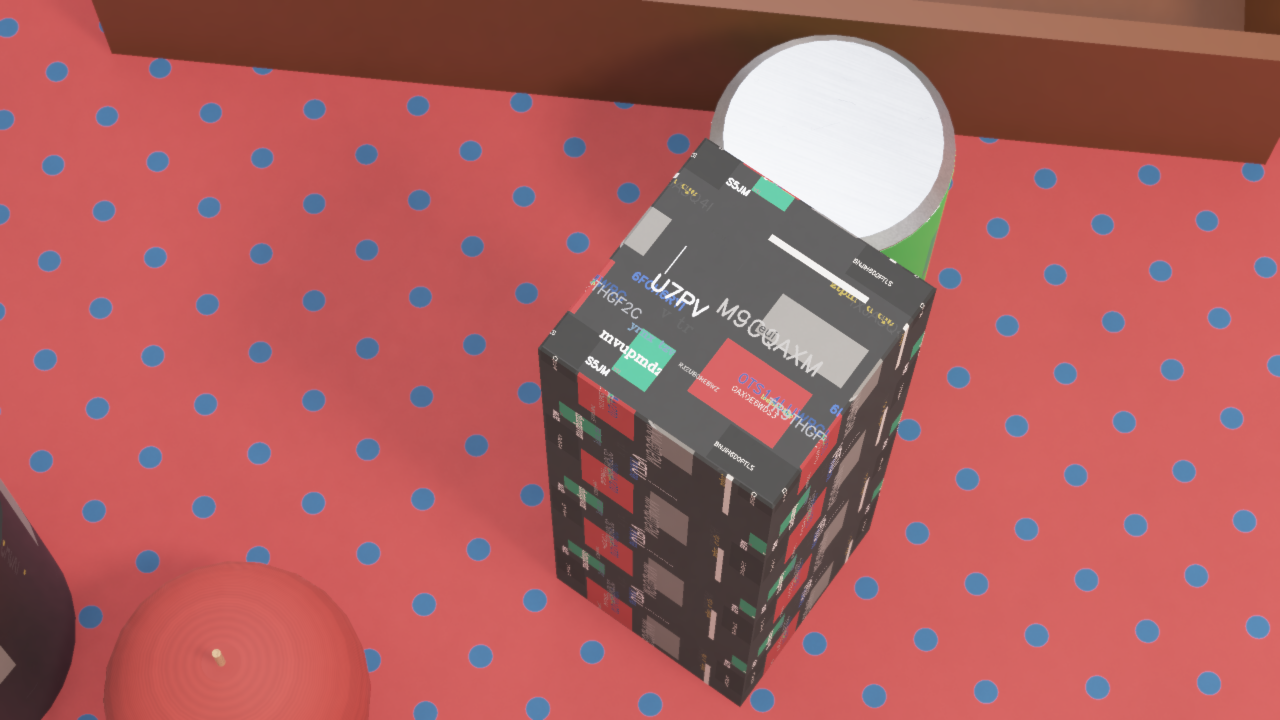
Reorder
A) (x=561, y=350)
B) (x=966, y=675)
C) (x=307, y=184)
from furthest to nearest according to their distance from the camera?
(x=307, y=184)
(x=966, y=675)
(x=561, y=350)

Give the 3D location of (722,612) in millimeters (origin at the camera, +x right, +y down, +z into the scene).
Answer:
(24, 73, 786)

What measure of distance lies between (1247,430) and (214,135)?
0.363m

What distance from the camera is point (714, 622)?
800 mm

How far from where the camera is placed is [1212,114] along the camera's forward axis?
2.971 ft

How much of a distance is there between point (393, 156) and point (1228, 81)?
280 mm

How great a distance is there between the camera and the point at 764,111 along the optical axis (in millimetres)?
820

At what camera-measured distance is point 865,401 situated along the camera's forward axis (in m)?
0.705

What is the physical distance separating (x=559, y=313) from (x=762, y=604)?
182 mm

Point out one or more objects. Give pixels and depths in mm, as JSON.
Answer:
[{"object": "box", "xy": [725, 416], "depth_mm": 683}]

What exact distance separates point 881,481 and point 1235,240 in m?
0.174

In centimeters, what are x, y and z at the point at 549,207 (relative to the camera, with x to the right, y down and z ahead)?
(-3.1, -5.2, 92.9)

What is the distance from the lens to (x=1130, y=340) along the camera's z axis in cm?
91.3

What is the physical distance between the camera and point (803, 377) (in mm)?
687

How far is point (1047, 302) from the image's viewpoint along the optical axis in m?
0.918

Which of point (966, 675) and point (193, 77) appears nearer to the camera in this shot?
point (966, 675)

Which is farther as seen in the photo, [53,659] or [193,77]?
[193,77]

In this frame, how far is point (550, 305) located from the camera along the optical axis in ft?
3.006
